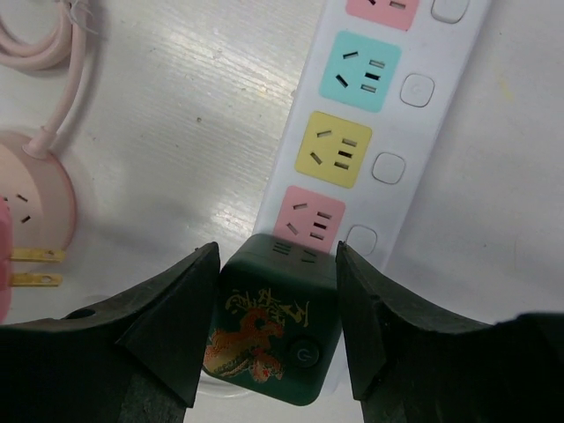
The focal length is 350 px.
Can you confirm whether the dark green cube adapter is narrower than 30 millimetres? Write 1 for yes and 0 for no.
0

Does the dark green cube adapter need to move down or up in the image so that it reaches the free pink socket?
up

